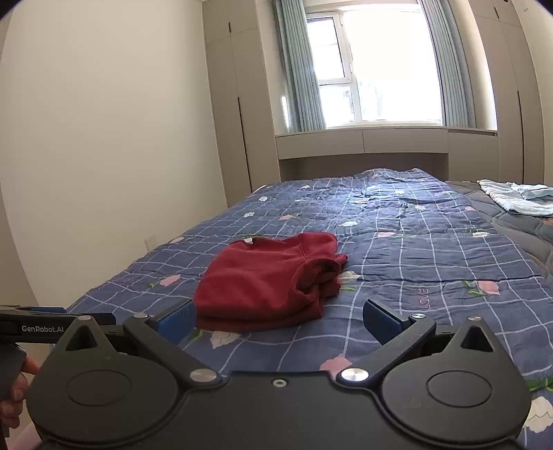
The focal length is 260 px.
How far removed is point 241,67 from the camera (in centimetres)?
185.1

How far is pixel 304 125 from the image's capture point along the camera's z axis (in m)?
2.277

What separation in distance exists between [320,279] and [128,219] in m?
1.392

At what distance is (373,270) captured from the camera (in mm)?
435

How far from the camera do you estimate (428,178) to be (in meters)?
1.139

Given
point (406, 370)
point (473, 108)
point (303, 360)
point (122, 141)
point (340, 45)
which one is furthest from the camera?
point (340, 45)

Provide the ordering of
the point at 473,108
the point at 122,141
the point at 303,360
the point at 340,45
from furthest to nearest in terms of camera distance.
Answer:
the point at 340,45
the point at 473,108
the point at 122,141
the point at 303,360

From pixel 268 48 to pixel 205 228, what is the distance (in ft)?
6.320

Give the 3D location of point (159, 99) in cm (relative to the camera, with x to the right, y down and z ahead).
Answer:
(-84.9, -98.6, 149.6)

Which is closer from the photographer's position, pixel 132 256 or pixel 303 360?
pixel 303 360

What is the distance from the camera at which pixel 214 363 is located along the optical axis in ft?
0.920

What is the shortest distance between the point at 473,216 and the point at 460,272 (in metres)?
0.341

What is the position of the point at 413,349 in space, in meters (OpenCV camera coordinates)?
(0.042, 0.035, 0.069)

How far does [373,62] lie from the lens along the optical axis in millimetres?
2002

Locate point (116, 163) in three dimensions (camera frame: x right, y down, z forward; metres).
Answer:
(-0.955, -0.438, 1.248)

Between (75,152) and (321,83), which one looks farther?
(321,83)

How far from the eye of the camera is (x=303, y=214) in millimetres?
853

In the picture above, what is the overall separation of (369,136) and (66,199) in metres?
2.000

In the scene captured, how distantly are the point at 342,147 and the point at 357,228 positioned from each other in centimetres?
140.1

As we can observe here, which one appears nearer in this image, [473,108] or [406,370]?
[406,370]

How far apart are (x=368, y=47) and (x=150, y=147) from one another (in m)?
2.225

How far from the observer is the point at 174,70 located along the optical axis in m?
1.570

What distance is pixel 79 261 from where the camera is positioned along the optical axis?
1.043 metres
